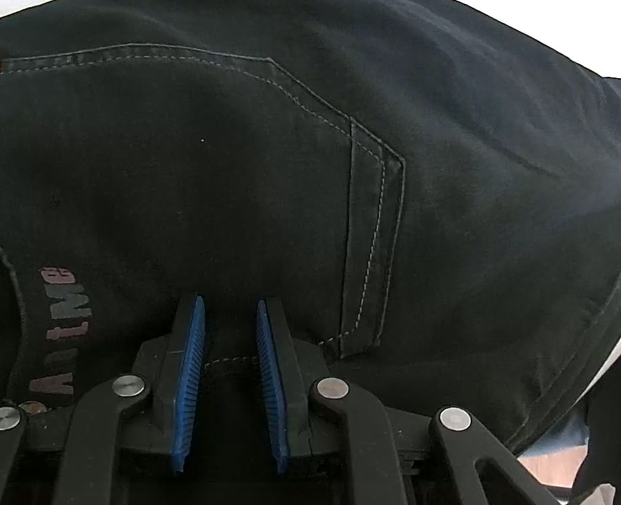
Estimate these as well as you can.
Let me check the distance from pixel (397,319) to pixel (165,79). Answer in millimeters.
Answer:
109 millimetres
checking depth order, pixel (165,79) or pixel (302,447) nearer the camera?
Answer:
pixel (302,447)
Is the distance from the camera to pixel (556,312) greater than the distance to pixel (130,298)?
Answer:
yes
Pixel (556,312) is how far from pixel (25,230)? Answer in millimeters.
Answer:
201 millimetres
Pixel (25,230) or pixel (397,319): which one is farther away from the camera?
Answer:
pixel (397,319)
How far is pixel (302,447) located from pixel (136,261)? Answer in millimeters.
Answer:
70 millimetres
Report the depth value at pixel (136,261). Answer in millimeters.
Answer:
106 millimetres
